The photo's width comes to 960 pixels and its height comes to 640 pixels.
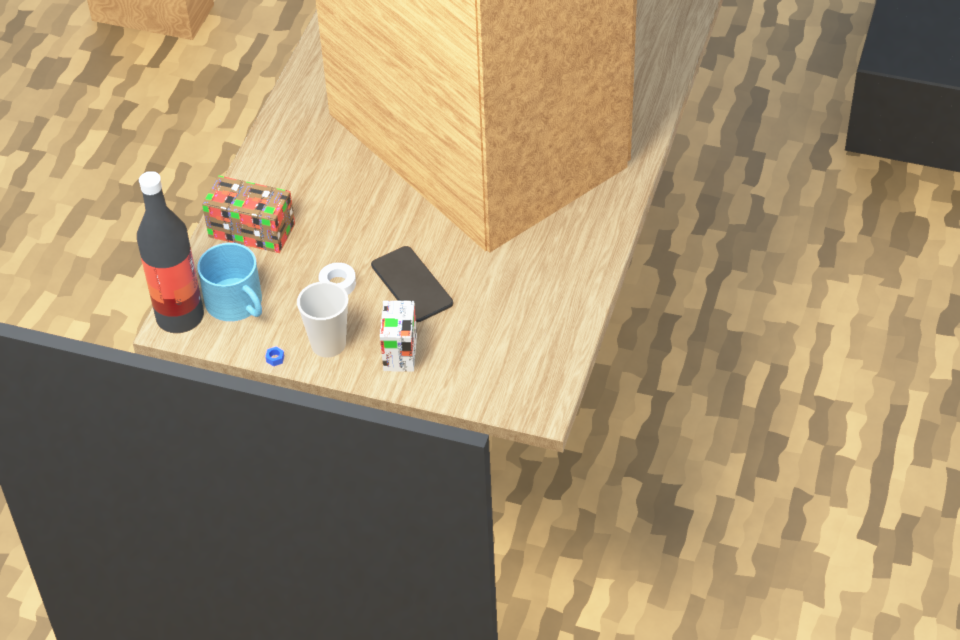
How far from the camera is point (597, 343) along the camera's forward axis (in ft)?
9.997

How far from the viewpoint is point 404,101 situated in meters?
3.134

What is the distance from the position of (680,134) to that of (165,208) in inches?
64.70

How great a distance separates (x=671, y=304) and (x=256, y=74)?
3.709ft

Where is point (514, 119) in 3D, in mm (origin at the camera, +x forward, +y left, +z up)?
(3003, -52, 303)

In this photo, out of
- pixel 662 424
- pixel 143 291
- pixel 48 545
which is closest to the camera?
pixel 48 545

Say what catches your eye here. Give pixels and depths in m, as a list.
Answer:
- nut (272,353): 3.045 m
- bottle (168,262): 2.963 m

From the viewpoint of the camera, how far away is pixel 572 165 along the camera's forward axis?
3181 millimetres

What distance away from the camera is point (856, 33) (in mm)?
4474

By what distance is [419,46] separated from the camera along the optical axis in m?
2.995

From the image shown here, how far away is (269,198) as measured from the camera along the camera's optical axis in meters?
3.160

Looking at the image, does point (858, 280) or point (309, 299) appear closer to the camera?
point (309, 299)

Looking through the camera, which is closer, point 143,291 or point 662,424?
point 662,424

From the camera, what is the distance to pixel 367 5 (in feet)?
10.057

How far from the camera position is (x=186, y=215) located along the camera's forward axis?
4166 mm

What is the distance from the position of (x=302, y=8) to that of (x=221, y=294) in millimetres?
1683

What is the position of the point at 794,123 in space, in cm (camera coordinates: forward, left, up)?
(429.1, -67.9, 42.4)

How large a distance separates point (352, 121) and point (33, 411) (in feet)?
3.123
